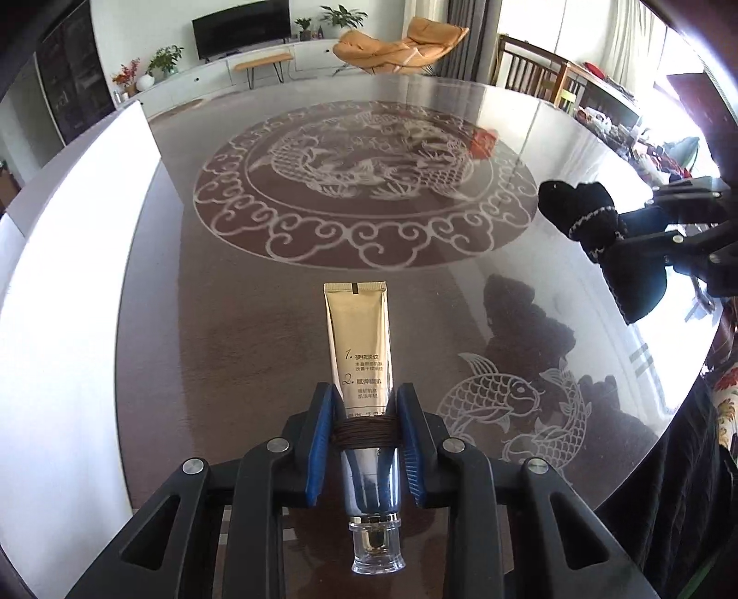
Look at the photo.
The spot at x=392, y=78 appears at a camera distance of seventeen inches.
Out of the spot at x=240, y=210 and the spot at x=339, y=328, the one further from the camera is the spot at x=240, y=210.
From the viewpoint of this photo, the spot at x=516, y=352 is six inches away.
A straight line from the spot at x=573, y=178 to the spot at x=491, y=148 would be five inches long.
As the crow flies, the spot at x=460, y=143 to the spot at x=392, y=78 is thirteen inches.
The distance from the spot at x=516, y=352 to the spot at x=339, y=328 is four inches.
